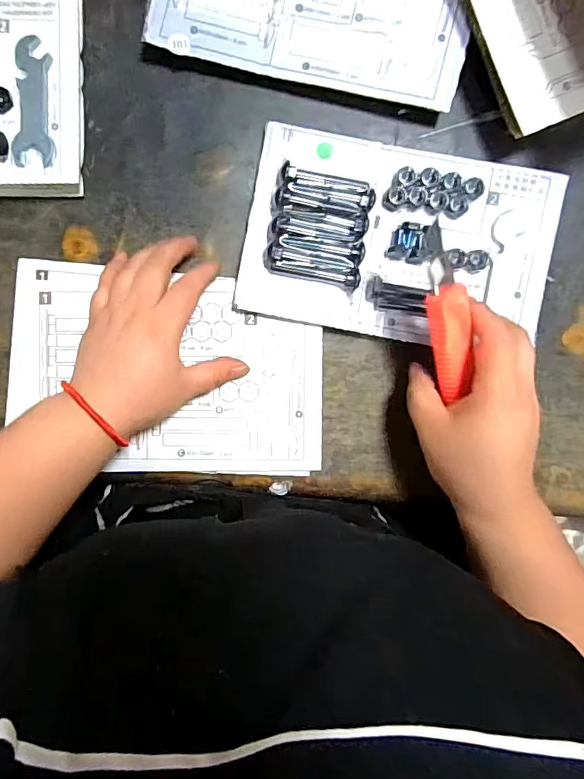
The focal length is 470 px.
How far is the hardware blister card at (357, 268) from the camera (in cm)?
36.8
